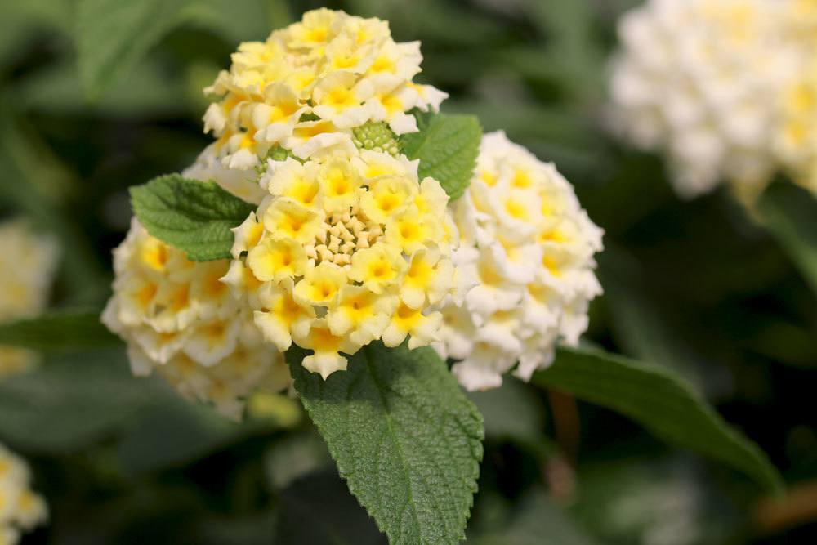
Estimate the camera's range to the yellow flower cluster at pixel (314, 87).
17.5 cm.
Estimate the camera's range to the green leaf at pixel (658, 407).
20.7 cm.
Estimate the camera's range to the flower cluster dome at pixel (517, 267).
18.3 cm.
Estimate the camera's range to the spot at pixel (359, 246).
16.6 cm.
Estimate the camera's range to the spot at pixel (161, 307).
18.6 cm.
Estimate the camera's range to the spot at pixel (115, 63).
21.2 cm.
